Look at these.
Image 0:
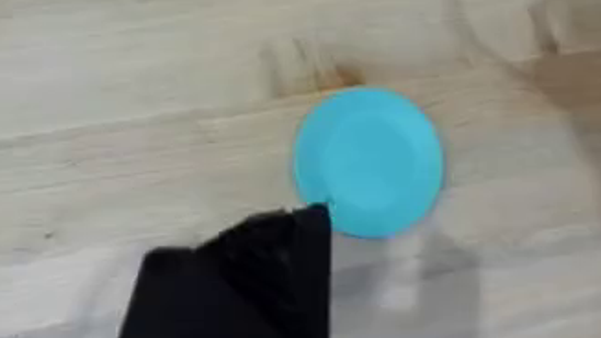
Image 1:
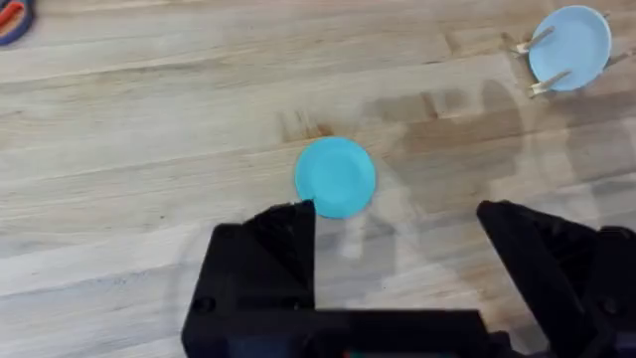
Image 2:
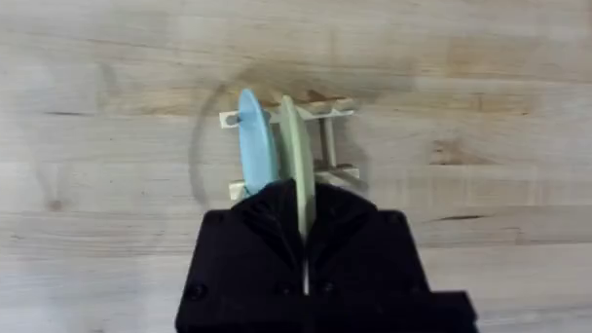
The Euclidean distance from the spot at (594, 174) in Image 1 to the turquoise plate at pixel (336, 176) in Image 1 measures 0.410 m.
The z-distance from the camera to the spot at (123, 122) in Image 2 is 0.329 m.
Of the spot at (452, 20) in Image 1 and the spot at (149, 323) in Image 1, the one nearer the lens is the spot at (149, 323) in Image 1.
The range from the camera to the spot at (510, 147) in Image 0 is 0.525 m.
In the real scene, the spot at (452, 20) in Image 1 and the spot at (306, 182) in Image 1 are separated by 0.352 m, point to point.
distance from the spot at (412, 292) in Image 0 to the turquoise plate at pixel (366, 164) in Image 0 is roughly 0.104 m
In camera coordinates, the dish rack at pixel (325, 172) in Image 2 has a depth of 0.347 m.
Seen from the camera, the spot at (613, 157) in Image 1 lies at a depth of 0.574 m.
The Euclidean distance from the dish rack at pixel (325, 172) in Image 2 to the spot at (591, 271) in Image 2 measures 0.348 m.
